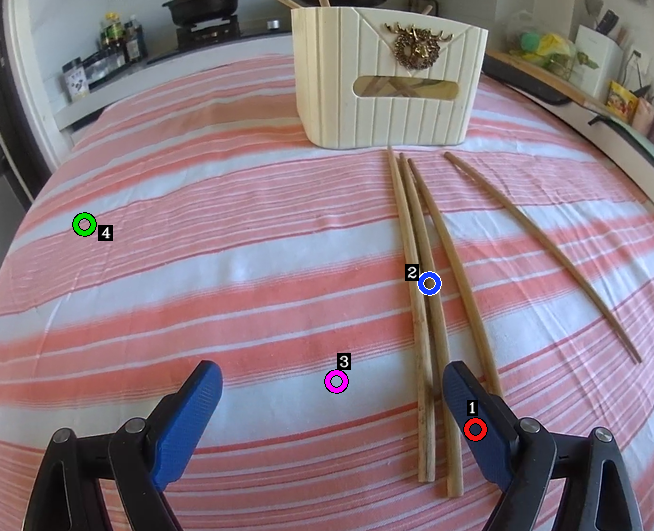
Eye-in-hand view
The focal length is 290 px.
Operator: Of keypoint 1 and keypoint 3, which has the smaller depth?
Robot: Keypoint 1
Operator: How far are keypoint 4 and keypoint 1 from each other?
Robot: 0.298 m
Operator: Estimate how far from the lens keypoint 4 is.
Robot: 0.190 m
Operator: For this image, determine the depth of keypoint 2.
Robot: 0.148 m
